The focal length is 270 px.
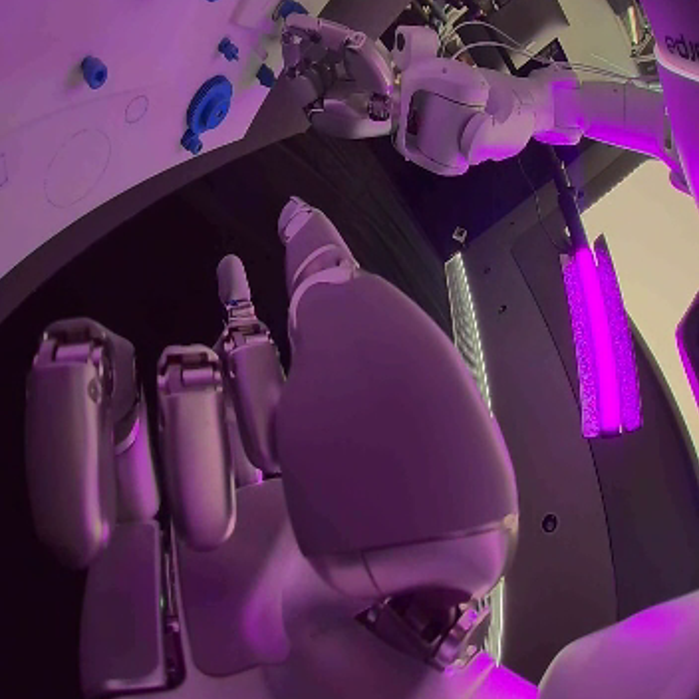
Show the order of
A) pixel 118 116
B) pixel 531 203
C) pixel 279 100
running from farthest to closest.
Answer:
pixel 531 203, pixel 279 100, pixel 118 116

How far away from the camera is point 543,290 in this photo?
1633 millimetres

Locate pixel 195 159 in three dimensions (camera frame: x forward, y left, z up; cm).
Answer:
(30.5, 21.9, 22.1)

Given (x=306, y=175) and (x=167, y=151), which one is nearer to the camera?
(x=167, y=151)

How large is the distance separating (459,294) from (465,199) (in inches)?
32.61

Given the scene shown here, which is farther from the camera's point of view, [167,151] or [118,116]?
[167,151]

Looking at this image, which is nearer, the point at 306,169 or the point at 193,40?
the point at 193,40

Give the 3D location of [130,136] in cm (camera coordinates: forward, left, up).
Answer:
(14.8, 18.6, 14.8)

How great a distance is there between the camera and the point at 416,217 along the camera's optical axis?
105.49 inches

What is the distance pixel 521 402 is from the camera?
1.402 metres

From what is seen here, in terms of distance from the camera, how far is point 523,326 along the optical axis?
5.369ft

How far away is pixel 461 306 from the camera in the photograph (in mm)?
2259

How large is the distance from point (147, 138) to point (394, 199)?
96.89 inches

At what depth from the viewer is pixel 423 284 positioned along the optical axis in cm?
221.0

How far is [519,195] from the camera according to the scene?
88.84 inches

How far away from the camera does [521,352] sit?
155.8 cm

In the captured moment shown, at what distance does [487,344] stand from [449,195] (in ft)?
4.543

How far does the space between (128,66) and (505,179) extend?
2.976 m

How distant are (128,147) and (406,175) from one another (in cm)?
277.3

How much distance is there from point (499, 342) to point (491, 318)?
218 millimetres

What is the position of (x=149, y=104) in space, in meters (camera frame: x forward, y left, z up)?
(0.144, 0.164, 0.167)

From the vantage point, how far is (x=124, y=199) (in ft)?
0.702

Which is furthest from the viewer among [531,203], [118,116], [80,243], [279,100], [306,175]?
[531,203]
